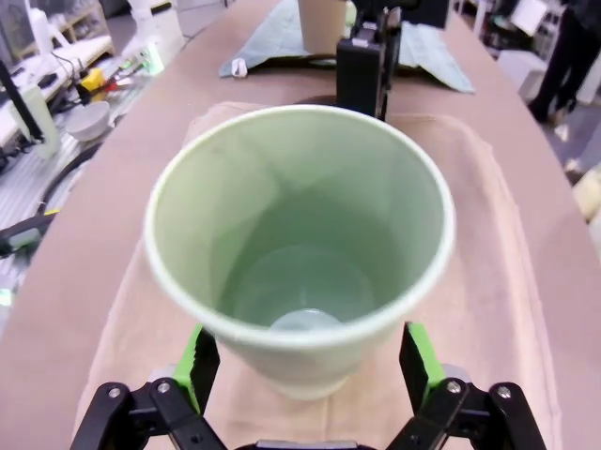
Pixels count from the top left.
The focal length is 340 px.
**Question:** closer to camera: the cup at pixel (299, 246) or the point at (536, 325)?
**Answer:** The cup at pixel (299, 246).

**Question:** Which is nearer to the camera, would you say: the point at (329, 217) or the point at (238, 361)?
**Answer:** The point at (329, 217).

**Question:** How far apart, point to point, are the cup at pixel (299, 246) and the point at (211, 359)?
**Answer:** Approximately 2.7 inches.

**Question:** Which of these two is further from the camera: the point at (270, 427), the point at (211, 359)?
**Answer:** The point at (270, 427).

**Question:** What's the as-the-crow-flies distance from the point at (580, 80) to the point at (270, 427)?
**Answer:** Approximately 98.7 inches.

